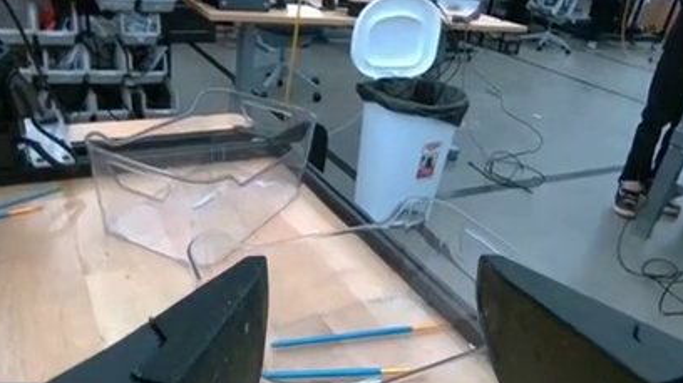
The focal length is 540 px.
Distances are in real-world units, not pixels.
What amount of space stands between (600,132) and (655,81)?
59.97 inches

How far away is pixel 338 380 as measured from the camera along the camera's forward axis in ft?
1.465

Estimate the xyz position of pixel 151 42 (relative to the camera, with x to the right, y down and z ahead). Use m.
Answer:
(-0.804, -0.629, 2.239)

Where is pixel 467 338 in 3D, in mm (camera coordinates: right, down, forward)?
(117, 137, 509)

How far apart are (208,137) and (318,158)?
0.174 metres

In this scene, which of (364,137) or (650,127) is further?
(650,127)

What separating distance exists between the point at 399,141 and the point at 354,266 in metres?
1.632

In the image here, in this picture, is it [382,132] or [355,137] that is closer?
[382,132]

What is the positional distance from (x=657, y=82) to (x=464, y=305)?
8.169 ft

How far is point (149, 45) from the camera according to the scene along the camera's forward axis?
225.7 cm

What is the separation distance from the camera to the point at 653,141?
8.623 feet

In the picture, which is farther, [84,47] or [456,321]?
[84,47]

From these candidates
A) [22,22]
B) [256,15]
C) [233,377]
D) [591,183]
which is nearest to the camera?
[233,377]

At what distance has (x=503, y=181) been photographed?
117.63 inches

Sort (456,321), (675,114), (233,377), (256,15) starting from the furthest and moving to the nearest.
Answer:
1. (675,114)
2. (256,15)
3. (456,321)
4. (233,377)

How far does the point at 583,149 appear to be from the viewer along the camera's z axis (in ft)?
11.921

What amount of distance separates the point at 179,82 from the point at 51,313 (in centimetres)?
315.8

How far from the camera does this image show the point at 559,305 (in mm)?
82

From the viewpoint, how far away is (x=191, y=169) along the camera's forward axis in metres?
0.761

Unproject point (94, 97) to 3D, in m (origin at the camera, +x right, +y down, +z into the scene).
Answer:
(-1.030, -0.391, 2.202)

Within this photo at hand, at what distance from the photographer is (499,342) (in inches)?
3.80

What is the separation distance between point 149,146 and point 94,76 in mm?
1623

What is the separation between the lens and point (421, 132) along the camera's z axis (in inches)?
85.28
